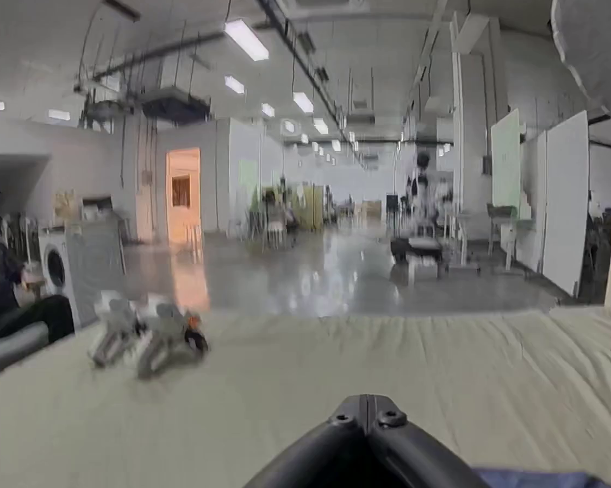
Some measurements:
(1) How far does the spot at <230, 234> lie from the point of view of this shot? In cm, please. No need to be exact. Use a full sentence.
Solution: Seen from the camera, the spot at <230, 234> lies at a depth of 696 centimeters.
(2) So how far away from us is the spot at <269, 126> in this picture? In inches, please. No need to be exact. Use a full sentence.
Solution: The spot at <269, 126> is at a depth of 310 inches.
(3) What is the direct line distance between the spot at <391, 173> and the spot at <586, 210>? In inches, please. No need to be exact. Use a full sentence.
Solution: A string stretched from the spot at <391, 173> to the spot at <586, 210> would measure 207 inches.
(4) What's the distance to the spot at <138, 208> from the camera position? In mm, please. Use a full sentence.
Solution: The depth of the spot at <138, 208> is 6753 millimeters.
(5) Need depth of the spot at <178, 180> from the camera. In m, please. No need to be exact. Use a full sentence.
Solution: From the lens, the spot at <178, 180> is about 7.27 meters away.
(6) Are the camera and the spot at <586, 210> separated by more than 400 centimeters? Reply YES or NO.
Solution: NO
